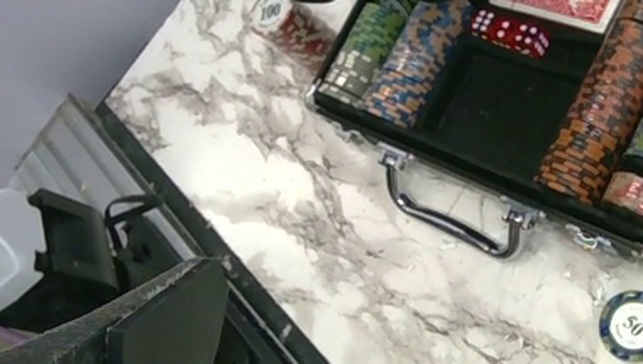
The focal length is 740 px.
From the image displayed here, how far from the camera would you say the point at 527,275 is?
44.0cm

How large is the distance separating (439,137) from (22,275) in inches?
10.64

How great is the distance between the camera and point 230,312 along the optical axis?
1.903 ft

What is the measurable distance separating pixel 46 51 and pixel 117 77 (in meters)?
0.076

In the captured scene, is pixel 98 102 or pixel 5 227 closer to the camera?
pixel 5 227

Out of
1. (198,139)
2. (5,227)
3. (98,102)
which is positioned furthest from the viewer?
(98,102)

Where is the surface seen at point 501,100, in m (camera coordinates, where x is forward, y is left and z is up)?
(0.483, -0.122, 0.055)

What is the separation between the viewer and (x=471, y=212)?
1.568 ft

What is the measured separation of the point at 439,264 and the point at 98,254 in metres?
0.225

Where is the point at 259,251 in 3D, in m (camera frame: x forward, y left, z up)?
(0.582, 0.044, -0.053)

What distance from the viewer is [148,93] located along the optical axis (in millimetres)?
732

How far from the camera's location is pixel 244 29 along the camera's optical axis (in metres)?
0.680

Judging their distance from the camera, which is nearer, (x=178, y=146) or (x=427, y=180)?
(x=427, y=180)

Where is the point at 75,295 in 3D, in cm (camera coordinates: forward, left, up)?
(50.4, 15.2, -7.2)

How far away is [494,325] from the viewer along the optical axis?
44.3 centimetres

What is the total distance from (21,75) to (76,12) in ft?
0.263

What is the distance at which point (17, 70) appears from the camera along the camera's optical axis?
2.493ft

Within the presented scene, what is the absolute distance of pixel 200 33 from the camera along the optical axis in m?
0.716

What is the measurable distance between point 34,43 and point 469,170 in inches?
19.06

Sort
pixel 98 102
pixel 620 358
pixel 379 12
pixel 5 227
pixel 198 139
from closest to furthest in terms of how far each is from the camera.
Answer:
pixel 620 358 < pixel 5 227 < pixel 379 12 < pixel 198 139 < pixel 98 102

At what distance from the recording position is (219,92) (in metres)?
0.671

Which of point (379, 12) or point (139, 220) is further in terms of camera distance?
point (139, 220)

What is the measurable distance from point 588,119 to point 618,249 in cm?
7.6
